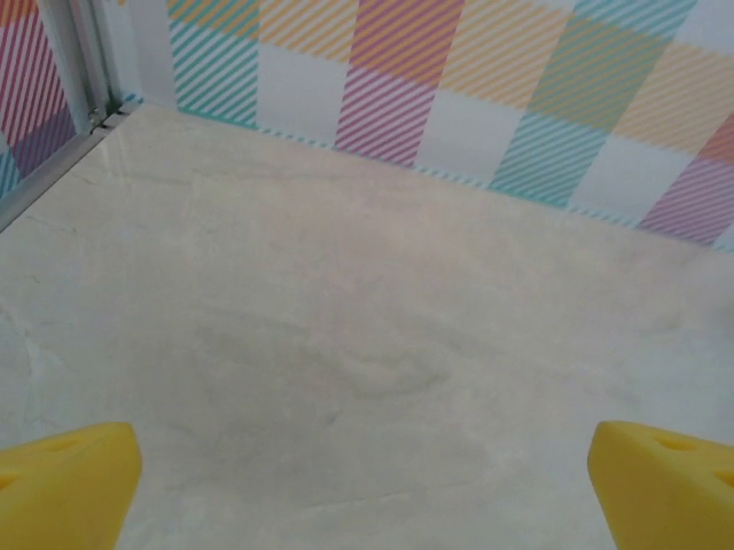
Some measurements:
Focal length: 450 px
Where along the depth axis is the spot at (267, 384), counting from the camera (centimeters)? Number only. 27.6
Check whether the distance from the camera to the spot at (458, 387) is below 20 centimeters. No.
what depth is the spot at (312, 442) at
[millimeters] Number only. 258
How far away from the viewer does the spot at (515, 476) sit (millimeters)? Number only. 267
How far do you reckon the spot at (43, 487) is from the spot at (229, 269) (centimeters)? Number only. 27.1
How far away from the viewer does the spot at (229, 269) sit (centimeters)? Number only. 33.1
